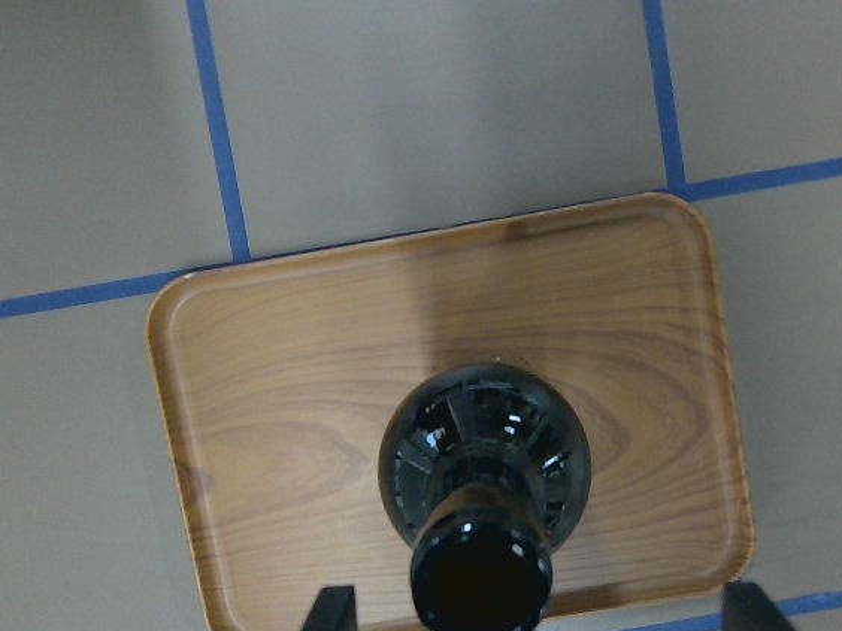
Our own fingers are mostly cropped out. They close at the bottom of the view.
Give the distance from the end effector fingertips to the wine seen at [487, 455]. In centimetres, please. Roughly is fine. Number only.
5
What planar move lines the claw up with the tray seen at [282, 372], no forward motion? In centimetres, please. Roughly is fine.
left 12 and up 3
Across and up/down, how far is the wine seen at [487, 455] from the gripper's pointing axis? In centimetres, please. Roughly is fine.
left 1 and up 3
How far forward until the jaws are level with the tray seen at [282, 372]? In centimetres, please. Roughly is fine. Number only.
23
